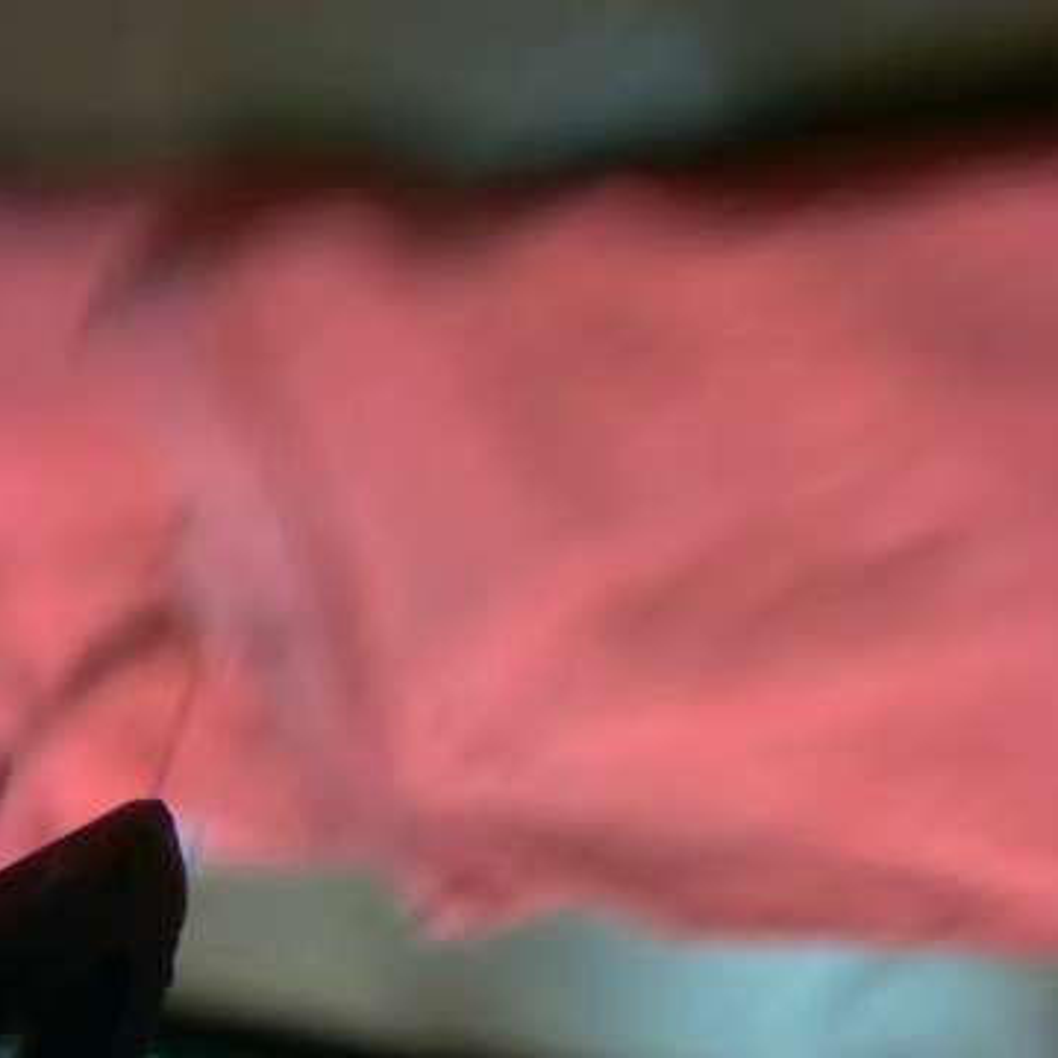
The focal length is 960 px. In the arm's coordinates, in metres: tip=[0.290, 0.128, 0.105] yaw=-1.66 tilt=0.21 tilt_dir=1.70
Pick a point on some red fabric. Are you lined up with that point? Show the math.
Red fabric: at (662, 480)
Where the gripper would land: (763, 435)
Offset right in the image ~ -0.021 m
Offset up in the image ~ -0.013 m
Image right, in the arm's axes = (cos(yaw), sin(yaw)) = (cos(-1.66), sin(-1.66)) = (-0.089, -0.996)
Image up, in the arm's axes = (-sin(yaw), cos(yaw)) = (0.996, -0.089)
Move = offset right * image right + offset up * image up = -0.021 * (-0.089, -0.996) + (-0.013) * (0.996, -0.089) = (-0.011, 0.022) m
New position = tip + move = (0.290, 0.128) + (-0.011, 0.022) = (0.279, 0.150) m
Distance to move = sqrt((-0.011)**2 + 0.022**2) = 0.025 m
Lined up (within 0.02 m)? 0.025 >= 0.02, so no
